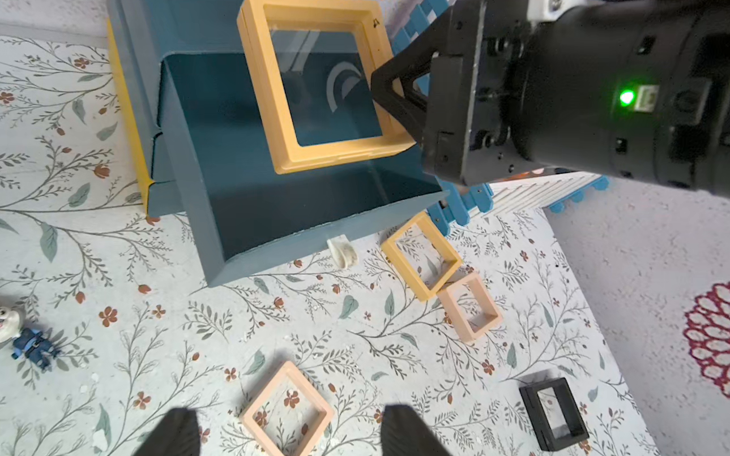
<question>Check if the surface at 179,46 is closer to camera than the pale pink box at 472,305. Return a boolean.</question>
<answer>true</answer>
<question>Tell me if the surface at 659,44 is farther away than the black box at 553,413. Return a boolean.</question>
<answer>false</answer>
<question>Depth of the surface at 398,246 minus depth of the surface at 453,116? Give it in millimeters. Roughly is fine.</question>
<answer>397 millimetres</answer>
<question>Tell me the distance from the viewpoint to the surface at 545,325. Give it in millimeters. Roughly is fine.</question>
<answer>647 millimetres</answer>
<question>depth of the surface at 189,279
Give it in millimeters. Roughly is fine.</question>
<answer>377 millimetres</answer>
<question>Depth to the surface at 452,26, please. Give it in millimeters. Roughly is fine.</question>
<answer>151 millimetres</answer>
